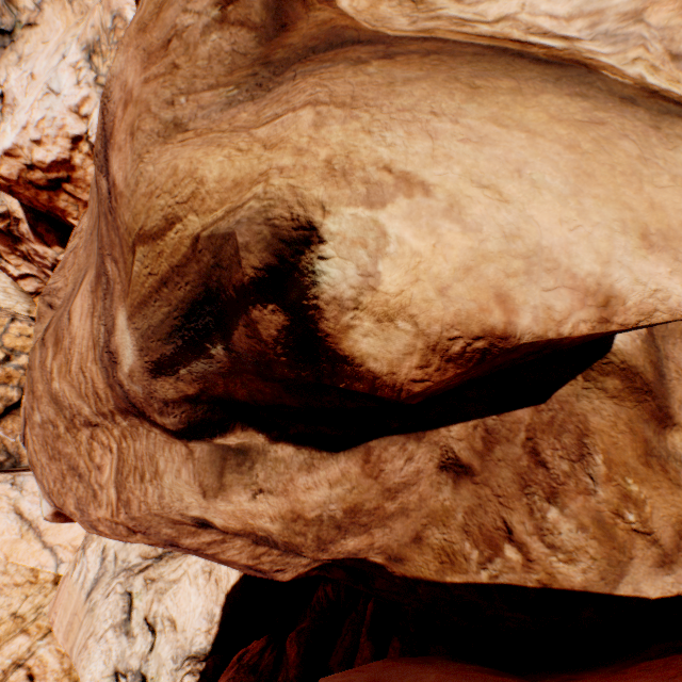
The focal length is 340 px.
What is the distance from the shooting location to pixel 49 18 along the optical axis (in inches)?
882

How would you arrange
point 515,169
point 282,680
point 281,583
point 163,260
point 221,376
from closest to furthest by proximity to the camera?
point 515,169 → point 163,260 → point 221,376 → point 282,680 → point 281,583

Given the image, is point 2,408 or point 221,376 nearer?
point 221,376

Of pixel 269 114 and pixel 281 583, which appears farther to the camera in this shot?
pixel 281 583

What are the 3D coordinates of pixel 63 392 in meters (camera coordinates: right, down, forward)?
(-4.89, 0.91, 6.01)

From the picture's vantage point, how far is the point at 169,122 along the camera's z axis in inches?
157

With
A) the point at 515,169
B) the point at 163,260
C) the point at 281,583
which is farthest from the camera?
the point at 281,583

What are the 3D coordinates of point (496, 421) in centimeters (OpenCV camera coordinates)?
(194, 101, 427)

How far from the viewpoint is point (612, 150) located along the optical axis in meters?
2.35

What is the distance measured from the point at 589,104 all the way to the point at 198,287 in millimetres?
3578

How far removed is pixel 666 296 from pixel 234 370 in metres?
3.59

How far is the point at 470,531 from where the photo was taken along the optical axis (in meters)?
4.52

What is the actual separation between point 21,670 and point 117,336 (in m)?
18.4

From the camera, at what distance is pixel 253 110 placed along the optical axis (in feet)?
11.5

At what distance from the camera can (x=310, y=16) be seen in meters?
3.94

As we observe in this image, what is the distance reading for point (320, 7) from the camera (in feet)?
12.9

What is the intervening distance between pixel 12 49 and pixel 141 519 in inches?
1352

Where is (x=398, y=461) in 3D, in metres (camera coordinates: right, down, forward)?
(0.76, 1.62, 4.55)

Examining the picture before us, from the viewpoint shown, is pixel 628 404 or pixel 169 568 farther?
pixel 169 568

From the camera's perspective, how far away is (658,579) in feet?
12.2

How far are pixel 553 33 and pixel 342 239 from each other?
2.96m

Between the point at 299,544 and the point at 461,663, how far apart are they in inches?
96.2

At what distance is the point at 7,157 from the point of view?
19.3 m
